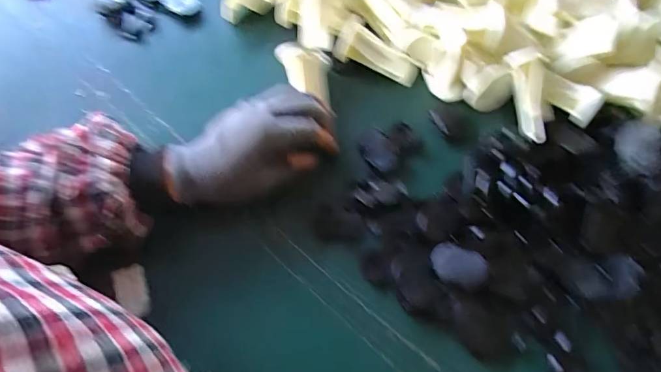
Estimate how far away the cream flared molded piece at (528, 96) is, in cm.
38.3
